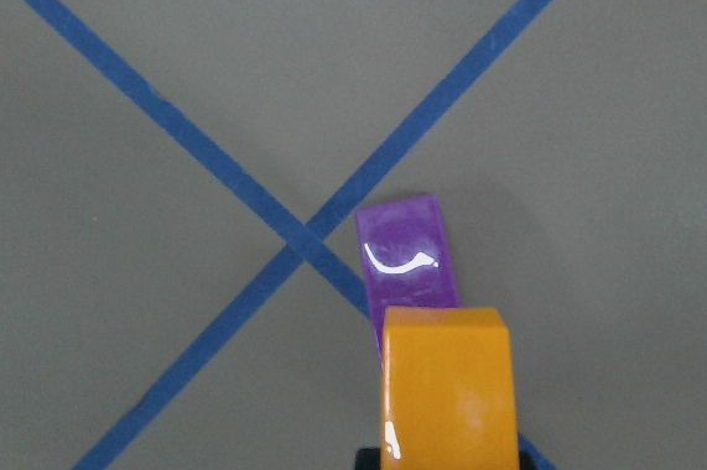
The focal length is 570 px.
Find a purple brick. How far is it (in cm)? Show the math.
Position in the image: (404, 255)
Edge pixels: (364, 280), (451, 262)
Apparent size = sqrt((451 - 364)^2 + (280 - 262)^2) = 89 px
True size: about 3.1 cm
Depth = focal length * true size / apparent size = 570 * 3.1 / 89 = 19.9 cm
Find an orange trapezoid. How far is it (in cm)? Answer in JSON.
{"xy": [447, 385], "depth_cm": 13.9}
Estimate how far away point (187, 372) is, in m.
0.229
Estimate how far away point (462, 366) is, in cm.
14.0
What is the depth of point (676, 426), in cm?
22.4
